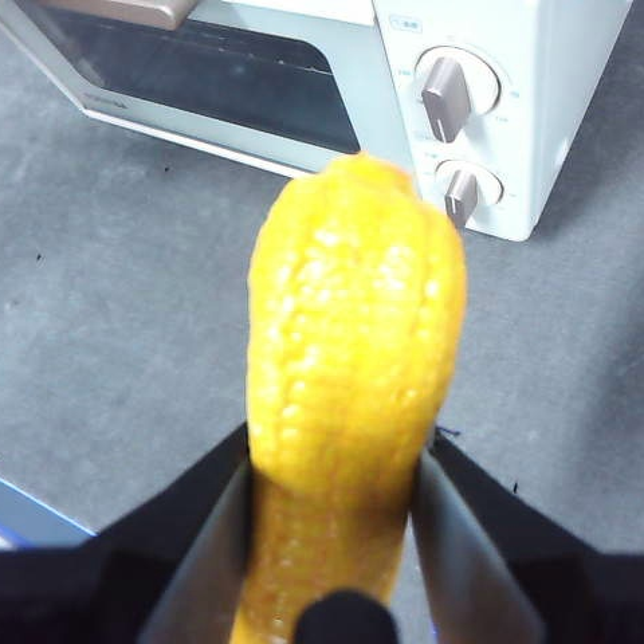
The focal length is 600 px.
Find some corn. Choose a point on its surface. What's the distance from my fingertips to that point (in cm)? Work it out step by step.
Where the fingertips would meet: pixel (336, 436), depth ≈ 13.4 cm
Corn: pixel (350, 361), depth ≈ 9.6 cm
Forward = object depth - fingertip depth = 9.6 - 13.4 = -3.8 cm
Right of the fingertips ≈ 0.2 cm
Down from the fingertips ≈ -1.9 cm
Straight-line distance = √(forward² + right² + down²) = √((-3.8)² + 0.2² + (-1.9)²) = 4.3 cm
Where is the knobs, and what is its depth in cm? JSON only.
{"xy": [447, 95], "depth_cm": 24.0}
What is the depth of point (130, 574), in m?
0.063
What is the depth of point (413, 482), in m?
0.115
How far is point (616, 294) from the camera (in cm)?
35.8
